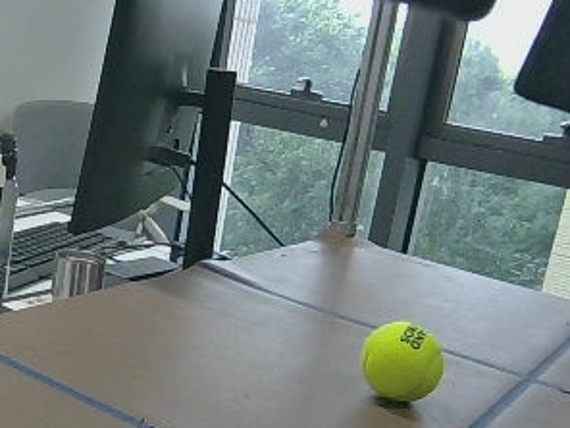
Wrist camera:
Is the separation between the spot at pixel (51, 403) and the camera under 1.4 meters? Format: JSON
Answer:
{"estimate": true}
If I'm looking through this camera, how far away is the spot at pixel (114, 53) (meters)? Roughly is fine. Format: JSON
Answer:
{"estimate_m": 0.99}
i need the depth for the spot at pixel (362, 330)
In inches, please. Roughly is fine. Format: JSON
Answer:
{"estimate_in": 38}
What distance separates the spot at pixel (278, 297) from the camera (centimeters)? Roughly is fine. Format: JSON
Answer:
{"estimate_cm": 104}
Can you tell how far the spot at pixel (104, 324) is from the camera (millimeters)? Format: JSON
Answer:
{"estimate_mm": 827}
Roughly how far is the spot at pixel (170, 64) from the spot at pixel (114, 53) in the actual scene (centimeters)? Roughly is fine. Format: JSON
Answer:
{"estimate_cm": 22}
